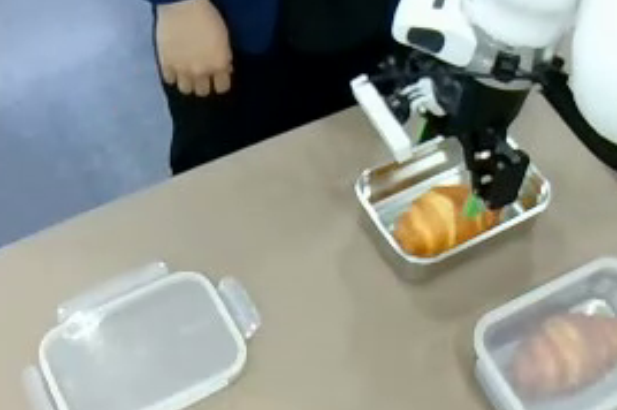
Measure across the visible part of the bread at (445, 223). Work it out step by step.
Real span ≈ 6.0 cm
Edges: (428, 191), (456, 244)
Apparent span = √((456 − 428)² + (244 − 191)²) = 60 px
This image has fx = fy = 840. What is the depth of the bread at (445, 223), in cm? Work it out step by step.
Depth = focal length × real span ÷ apparent span = 840 × 6.0 ÷ 60 = 84.0 cm
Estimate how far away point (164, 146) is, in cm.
208.4
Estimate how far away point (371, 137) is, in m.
0.935
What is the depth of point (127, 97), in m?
2.179
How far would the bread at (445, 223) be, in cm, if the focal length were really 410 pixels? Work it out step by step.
Depth = focal length × real span ÷ apparent span = 410 × 6.0 ÷ 60 = 41.0 cm
